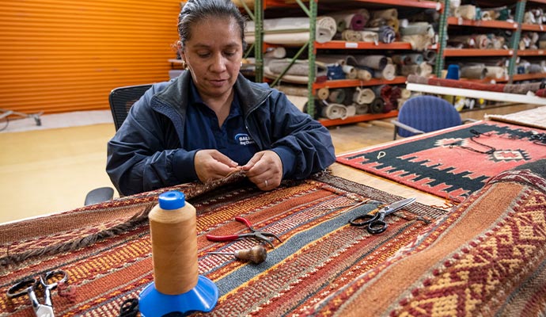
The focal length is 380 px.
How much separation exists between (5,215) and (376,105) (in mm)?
4409

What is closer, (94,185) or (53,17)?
(94,185)

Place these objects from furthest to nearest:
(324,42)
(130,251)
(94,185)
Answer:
(324,42), (94,185), (130,251)

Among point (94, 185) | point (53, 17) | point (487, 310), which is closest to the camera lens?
point (487, 310)

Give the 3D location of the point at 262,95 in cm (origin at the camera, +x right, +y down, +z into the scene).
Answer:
(-4, -23, 142)

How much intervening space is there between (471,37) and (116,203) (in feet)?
21.0

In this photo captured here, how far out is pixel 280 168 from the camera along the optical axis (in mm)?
1206

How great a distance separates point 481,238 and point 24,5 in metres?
6.35

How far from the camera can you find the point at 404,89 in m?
5.55

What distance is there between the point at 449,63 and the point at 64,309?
7163 mm

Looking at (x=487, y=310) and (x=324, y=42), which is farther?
(x=324, y=42)

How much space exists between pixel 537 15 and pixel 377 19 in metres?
4.17

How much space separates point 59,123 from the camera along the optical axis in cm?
538

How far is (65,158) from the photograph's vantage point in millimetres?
3955

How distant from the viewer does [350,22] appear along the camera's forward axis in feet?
15.2

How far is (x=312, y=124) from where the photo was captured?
1480 millimetres

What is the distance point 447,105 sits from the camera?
9.01 ft

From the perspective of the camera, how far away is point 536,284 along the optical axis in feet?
2.12

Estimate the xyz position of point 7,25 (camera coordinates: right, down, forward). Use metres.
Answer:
(-3.63, -1.81, 5.19)

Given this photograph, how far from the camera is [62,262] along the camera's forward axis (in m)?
0.80

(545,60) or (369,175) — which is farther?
(545,60)

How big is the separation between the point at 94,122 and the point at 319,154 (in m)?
5.02

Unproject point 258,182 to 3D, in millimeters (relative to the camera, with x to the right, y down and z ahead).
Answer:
(-45, 74, 1170)
